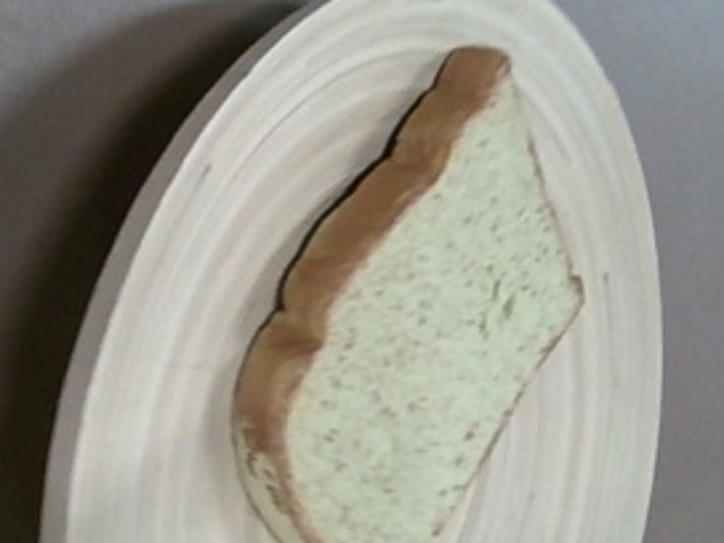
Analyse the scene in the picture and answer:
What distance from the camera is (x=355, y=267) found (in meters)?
0.282

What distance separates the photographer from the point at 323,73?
0.876ft

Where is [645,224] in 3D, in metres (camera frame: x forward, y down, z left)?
(0.419, -0.018, -0.109)

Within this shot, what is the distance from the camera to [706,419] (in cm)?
62.7

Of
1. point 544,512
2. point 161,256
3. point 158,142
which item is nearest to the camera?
point 161,256

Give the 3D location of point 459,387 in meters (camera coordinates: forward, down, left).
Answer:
(0.332, 0.037, -0.030)

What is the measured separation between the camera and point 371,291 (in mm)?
287

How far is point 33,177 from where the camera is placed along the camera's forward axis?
24.2 cm

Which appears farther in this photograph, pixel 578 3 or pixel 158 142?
pixel 578 3

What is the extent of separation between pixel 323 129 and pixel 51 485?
123 millimetres

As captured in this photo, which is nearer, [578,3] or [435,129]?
[435,129]

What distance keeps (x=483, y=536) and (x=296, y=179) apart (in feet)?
0.588

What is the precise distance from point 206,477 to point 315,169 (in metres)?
0.088

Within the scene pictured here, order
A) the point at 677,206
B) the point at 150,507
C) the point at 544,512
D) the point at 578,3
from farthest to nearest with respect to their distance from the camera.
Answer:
the point at 677,206, the point at 578,3, the point at 544,512, the point at 150,507

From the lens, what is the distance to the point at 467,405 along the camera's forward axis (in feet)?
1.106

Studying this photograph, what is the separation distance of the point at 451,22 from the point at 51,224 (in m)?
0.131

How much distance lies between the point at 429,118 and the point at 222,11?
67mm

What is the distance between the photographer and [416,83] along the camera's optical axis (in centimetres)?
30.7

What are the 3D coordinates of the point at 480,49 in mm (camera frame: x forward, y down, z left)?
(314, -65, -34)

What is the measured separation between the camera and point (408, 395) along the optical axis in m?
0.310

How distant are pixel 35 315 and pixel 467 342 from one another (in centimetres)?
14.1

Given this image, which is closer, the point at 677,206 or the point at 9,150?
the point at 9,150

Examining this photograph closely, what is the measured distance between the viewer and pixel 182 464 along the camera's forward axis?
25.6cm
